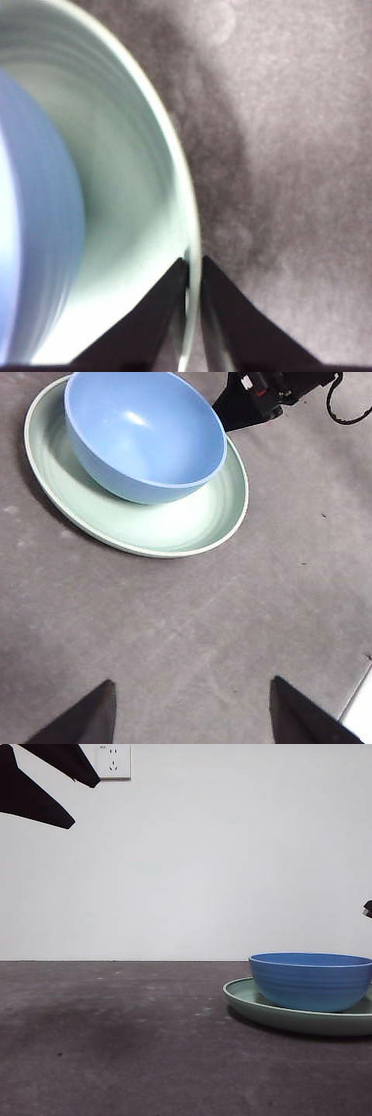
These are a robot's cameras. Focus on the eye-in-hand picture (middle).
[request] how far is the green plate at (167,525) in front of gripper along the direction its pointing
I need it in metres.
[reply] 0.276 metres
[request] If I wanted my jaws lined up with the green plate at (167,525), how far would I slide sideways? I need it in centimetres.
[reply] 2.5 centimetres left
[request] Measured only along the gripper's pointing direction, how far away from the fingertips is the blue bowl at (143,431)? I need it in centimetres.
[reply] 34.1 centimetres
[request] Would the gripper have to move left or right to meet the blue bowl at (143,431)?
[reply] left
